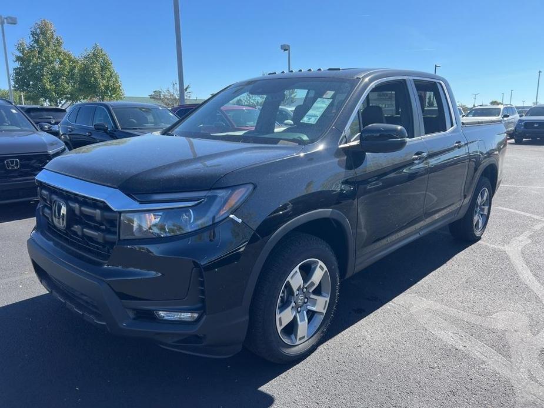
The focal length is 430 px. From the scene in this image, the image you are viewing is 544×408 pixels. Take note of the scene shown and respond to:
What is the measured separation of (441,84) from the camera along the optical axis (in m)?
4.69

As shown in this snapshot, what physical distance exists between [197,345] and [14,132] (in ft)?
19.8

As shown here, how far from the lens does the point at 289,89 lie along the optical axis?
3.71 metres

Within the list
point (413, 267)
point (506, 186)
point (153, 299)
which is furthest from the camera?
point (506, 186)

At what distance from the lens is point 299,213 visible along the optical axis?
264cm

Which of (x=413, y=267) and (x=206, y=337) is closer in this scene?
(x=206, y=337)

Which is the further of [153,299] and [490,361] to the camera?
[490,361]

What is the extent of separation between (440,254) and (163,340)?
3666 millimetres

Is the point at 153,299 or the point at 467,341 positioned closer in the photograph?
the point at 153,299

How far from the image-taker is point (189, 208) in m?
2.27

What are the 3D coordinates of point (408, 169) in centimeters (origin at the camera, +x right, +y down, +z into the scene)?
(114, -29, 363)

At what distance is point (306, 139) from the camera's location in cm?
304

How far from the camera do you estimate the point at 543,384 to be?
2678 mm

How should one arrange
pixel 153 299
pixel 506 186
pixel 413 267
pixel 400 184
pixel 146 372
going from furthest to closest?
1. pixel 506 186
2. pixel 413 267
3. pixel 400 184
4. pixel 146 372
5. pixel 153 299

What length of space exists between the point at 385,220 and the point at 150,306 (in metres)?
1.98

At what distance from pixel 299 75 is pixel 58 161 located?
208cm

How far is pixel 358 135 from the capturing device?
321cm

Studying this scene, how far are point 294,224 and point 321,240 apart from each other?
1.27 feet

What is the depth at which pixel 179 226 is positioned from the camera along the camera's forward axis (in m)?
2.25

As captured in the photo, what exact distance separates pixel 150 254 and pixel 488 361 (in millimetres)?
2329

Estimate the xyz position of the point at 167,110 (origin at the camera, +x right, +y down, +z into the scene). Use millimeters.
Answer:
(-2327, -2097, 9719)

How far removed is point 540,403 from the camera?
8.21 feet

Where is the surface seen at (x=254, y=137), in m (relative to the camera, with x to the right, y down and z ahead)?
(-0.13, -0.50, 3.29)
